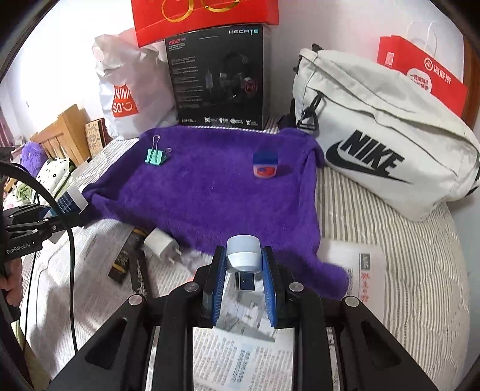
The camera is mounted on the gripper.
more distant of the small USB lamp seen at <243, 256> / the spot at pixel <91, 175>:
The spot at pixel <91, 175>
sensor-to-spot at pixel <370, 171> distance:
0.221 m
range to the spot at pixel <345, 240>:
0.200 m
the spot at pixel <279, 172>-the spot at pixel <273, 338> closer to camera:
The spot at pixel <273, 338>
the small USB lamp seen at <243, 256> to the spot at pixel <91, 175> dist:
0.438 m
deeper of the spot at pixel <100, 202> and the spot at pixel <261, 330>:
The spot at pixel <100, 202>
